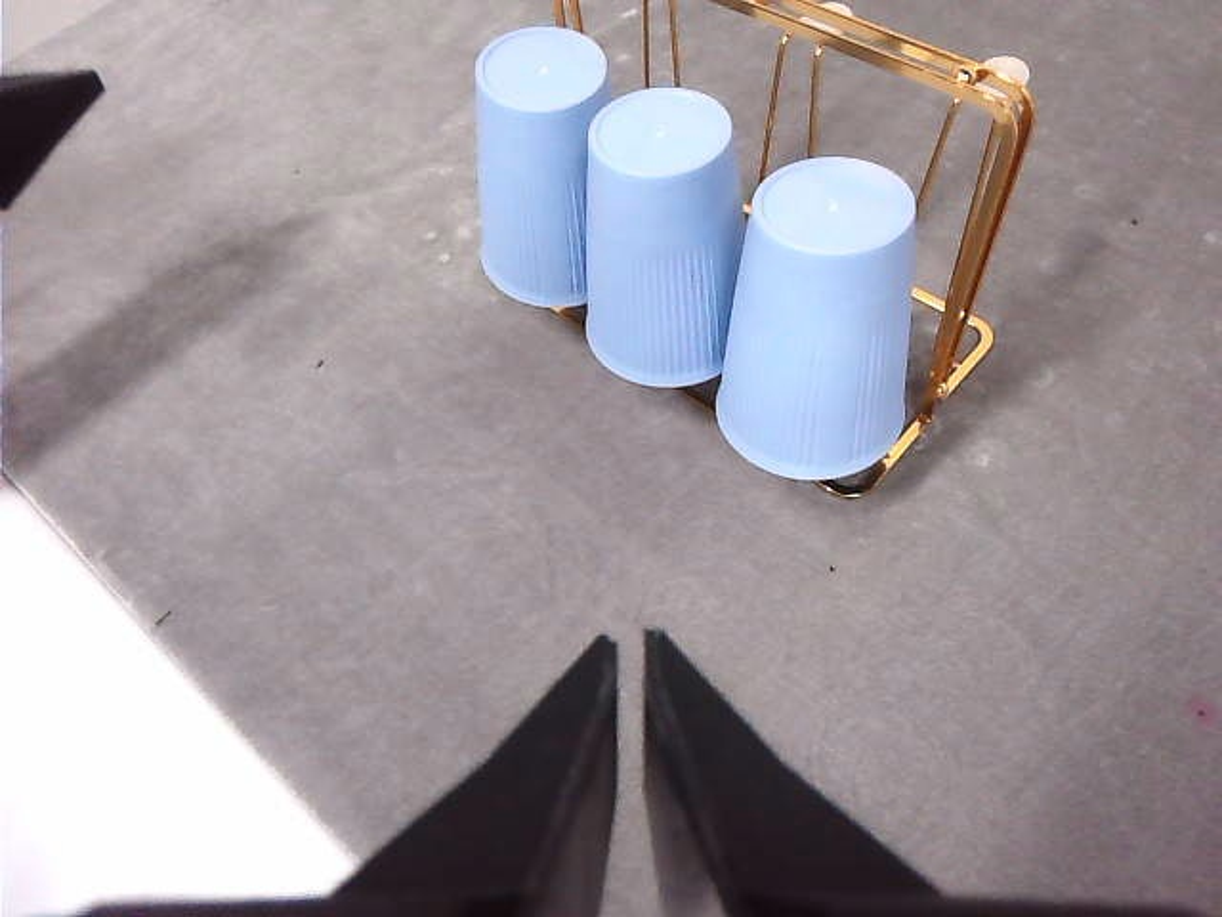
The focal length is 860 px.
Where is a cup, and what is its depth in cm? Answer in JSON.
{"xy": [816, 348], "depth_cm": 30.6}
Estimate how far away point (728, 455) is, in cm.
42.2
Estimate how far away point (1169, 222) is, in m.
0.470
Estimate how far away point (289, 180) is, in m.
0.579
